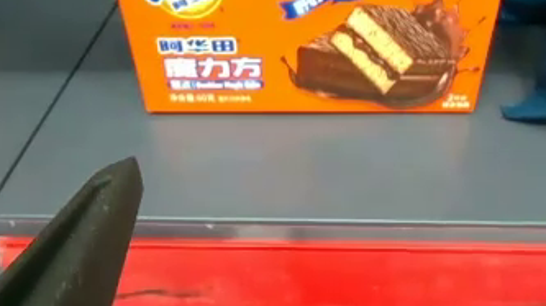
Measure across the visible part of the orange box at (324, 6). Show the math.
Actual size: about 17.7 cm
Endpoints: (120, 6), (497, 6)
Size in the image = 497 - 120 = 377 px
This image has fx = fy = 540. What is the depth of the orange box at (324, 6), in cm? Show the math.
Distance from the camera = focal length * actual size / size in the image = 540 * 17.7 / 377 = 25.4 cm
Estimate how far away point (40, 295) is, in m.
0.083
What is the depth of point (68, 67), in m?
0.334
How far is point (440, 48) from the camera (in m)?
0.266
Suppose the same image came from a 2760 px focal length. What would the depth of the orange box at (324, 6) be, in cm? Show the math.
Distance from the camera = focal length * actual size / size in the image = 2760 * 17.7 / 377 = 129.6 cm
